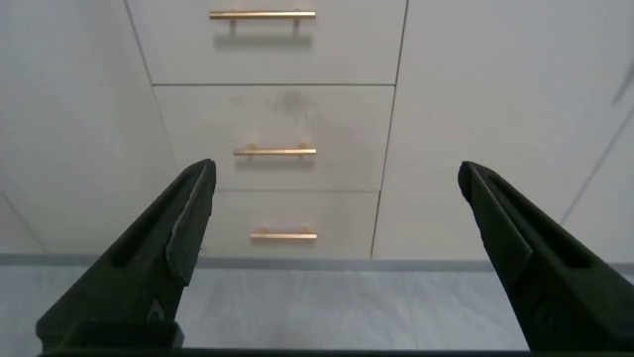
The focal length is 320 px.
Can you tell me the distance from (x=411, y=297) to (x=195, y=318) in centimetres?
53.1

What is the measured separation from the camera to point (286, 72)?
0.54 m

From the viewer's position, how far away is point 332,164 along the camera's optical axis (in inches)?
25.58

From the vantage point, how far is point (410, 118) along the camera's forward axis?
58.6cm

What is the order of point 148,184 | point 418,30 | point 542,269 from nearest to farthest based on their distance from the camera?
point 542,269
point 418,30
point 148,184

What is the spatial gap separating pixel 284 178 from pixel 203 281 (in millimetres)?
392

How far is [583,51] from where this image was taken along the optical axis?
1.652ft

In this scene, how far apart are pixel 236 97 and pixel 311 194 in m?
0.26

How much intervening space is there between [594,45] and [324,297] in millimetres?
717

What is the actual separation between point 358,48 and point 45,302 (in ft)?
3.21

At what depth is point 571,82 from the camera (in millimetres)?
538

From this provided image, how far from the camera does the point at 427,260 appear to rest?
0.87 m

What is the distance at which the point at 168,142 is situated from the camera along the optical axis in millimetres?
619

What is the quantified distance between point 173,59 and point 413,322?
753mm

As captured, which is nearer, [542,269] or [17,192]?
[542,269]

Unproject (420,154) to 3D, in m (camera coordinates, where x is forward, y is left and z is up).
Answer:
(0.634, -0.204, 0.046)

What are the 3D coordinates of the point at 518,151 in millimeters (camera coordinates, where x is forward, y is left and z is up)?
(627, -393, 51)

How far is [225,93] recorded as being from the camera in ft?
1.82

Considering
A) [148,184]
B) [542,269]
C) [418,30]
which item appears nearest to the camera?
[542,269]

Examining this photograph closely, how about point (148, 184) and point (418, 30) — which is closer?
point (418, 30)

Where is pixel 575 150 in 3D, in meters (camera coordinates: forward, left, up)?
(0.621, -0.500, 0.053)

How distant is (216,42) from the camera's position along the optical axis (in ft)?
1.64

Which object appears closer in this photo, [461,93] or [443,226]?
[461,93]
